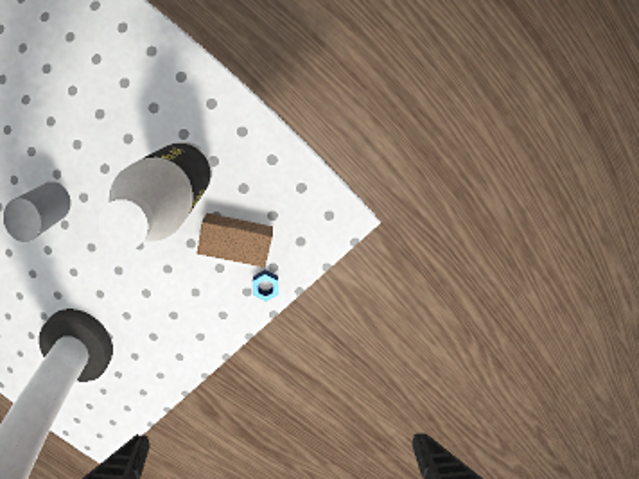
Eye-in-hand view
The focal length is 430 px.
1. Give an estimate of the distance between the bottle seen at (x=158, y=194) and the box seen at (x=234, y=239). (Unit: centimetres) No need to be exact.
14 centimetres
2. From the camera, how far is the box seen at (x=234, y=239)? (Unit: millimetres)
383 millimetres
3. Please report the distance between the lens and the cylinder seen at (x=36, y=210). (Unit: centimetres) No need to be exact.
32 centimetres
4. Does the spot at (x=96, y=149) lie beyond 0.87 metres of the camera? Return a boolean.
False
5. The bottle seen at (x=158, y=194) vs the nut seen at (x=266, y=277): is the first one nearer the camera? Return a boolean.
True
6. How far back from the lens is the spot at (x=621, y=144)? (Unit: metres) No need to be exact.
1.06 metres
